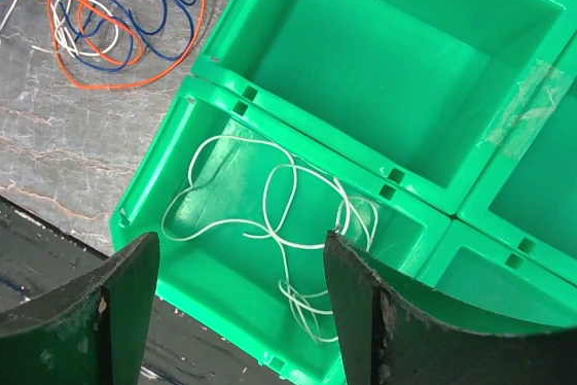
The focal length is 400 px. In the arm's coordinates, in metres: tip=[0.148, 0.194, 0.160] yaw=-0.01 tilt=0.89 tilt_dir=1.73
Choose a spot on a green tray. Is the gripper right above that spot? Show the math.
Green tray: at (399, 55)
Where the gripper would land: (281, 216)
Error right in the picture: about 0.082 m
Error up in the picture: about 0.112 m
Picture right, in the arm's axes = (cos(yaw), sin(yaw)) = (cos(-0.01), sin(-0.01)) = (1.000, -0.010)
Picture up, in the arm's axes = (-sin(yaw), cos(yaw)) = (0.010, 1.000)
Move = error right * picture right + error up * picture up = 0.082 * (1.000, -0.010) + 0.112 * (0.010, 1.000) = (0.083, 0.111) m
Target = tip + move = (0.148, 0.194) + (0.083, 0.111) = (0.231, 0.305) m
Distance to move = sqrt(0.083^2 + 0.111^2) = 0.139 m
Lined up (within 0.02 m)? 0.139 >= 0.02, so no
